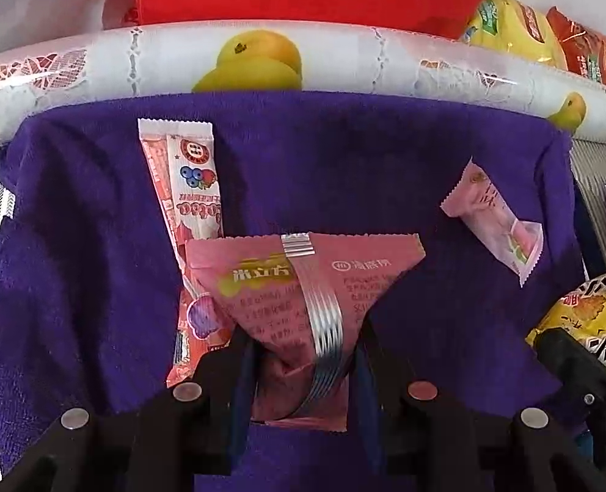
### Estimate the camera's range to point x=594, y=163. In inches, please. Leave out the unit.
11

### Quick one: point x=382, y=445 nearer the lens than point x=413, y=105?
yes

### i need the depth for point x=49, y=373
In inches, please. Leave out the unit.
4

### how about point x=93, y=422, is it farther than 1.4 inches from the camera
yes

